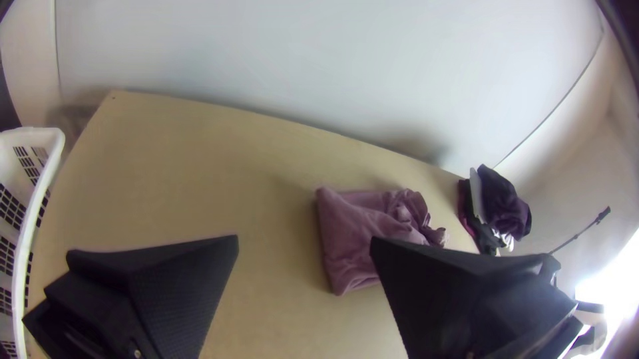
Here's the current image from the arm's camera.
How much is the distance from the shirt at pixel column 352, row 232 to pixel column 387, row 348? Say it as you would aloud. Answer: Twenty-two centimetres.
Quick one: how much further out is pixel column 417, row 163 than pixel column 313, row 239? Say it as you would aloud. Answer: Twenty-six centimetres.
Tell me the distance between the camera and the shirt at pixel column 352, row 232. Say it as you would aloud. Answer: Thirty-four centimetres.
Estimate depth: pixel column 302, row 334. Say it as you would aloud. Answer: Twenty-seven centimetres.
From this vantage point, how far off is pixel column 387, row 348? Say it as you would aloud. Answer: Twenty-nine centimetres.
